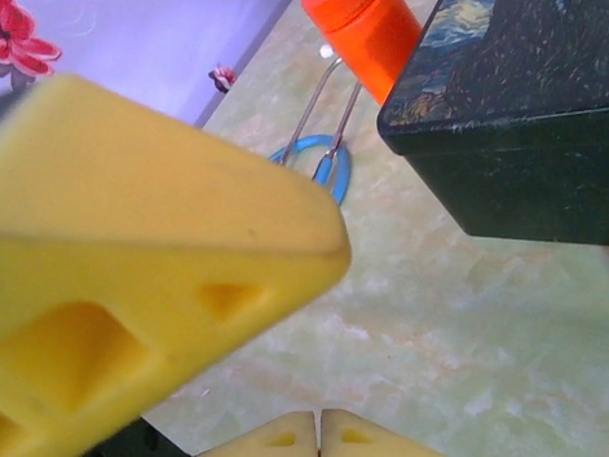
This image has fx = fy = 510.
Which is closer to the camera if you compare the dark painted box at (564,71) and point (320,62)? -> the dark painted box at (564,71)
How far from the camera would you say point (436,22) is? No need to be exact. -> 245 mm
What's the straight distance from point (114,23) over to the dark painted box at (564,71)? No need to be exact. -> 603 mm
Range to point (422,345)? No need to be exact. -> 250 mm
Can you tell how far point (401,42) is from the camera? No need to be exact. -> 313 mm
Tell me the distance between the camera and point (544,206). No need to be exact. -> 213 mm
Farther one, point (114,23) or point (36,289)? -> point (114,23)
